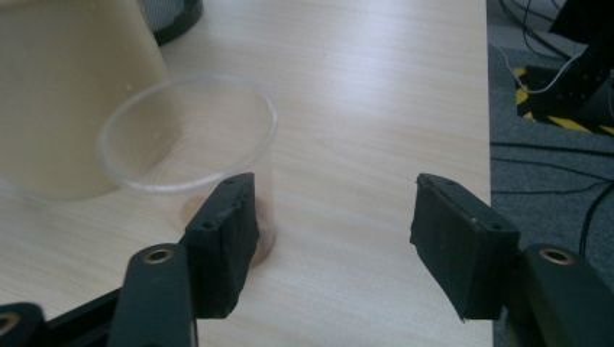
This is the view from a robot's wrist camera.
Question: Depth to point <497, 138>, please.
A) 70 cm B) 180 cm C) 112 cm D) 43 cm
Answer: C) 112 cm

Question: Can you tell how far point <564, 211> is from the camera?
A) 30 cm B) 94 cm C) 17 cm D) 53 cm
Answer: B) 94 cm

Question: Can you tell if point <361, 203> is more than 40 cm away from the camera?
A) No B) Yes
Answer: A) No

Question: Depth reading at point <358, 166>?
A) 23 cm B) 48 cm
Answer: A) 23 cm

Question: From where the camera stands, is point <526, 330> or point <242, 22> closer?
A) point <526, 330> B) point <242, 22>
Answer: A) point <526, 330>

